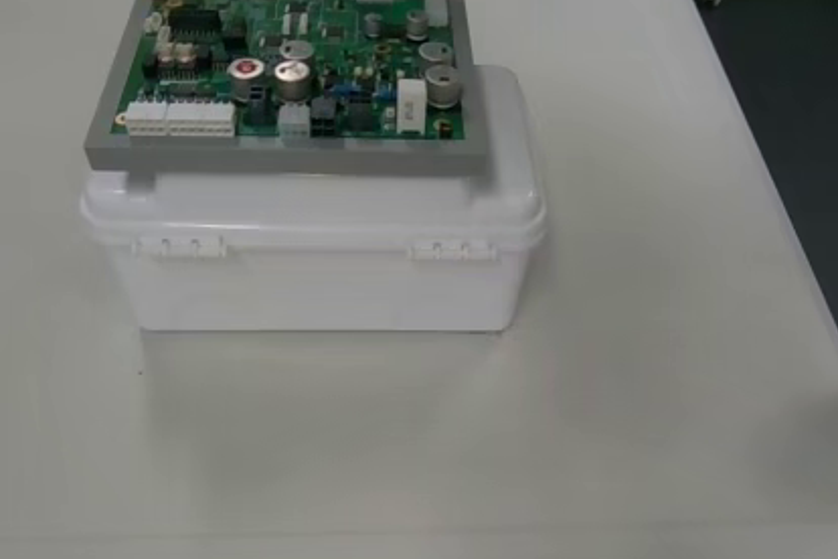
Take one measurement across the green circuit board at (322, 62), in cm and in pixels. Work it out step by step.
Physical span: about 16.0 cm
Edge pixels: (134, 57), (427, 65)
Span in the image = sqrt((427 - 134)^2 + (65 - 57)^2) = 293 px
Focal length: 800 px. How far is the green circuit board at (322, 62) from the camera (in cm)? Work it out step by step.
Distance = focal length * physical span / span in the image = 800 * 16.0 / 293 = 43.7 cm
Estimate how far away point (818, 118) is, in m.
1.903
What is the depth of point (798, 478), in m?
0.472
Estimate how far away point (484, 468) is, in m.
0.458
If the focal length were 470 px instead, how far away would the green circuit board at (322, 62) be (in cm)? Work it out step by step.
Distance = focal length * physical span / span in the image = 470 * 16.0 / 293 = 25.7 cm
